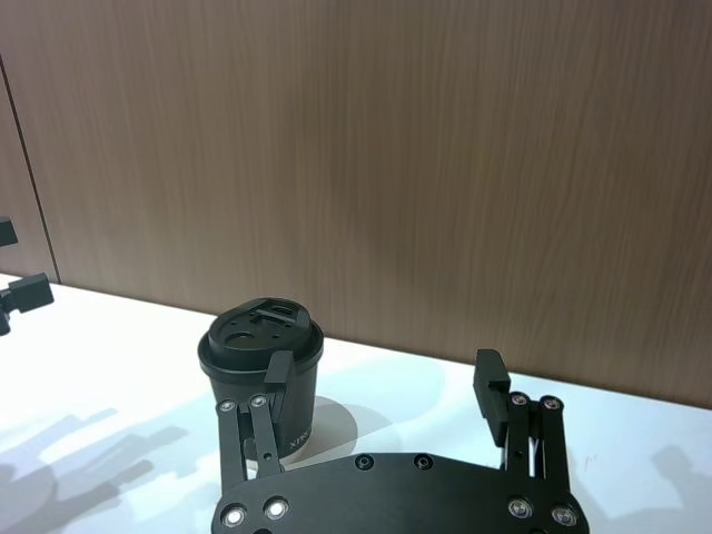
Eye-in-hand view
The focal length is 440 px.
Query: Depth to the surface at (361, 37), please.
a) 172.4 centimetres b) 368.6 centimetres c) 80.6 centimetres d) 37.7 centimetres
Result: d
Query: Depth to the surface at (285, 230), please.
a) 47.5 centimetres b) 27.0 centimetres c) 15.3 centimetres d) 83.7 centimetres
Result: a
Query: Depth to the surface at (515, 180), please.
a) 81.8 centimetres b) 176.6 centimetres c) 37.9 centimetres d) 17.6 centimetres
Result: c
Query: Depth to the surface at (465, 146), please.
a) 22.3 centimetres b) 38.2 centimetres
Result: b
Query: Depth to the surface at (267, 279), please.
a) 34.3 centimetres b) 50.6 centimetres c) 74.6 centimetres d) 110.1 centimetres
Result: b
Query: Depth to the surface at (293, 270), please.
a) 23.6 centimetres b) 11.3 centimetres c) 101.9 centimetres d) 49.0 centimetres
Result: d
